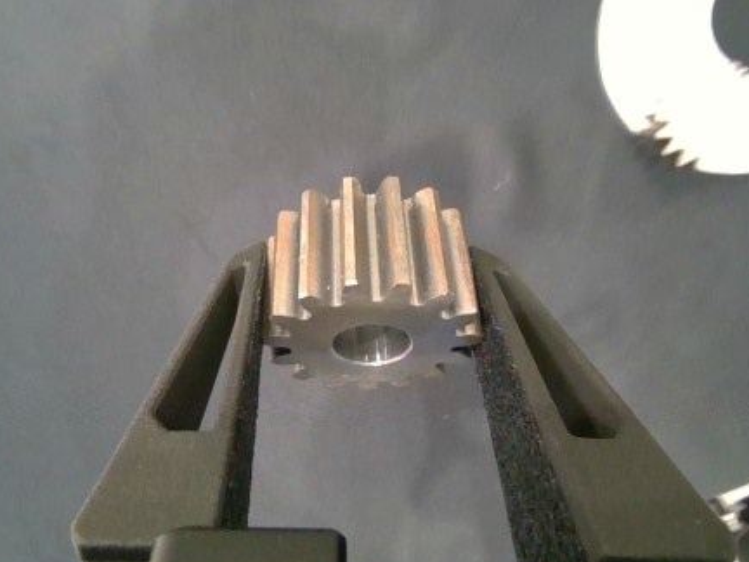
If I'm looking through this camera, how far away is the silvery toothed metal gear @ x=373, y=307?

~10.4 cm.

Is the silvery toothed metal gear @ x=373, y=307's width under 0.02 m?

No.

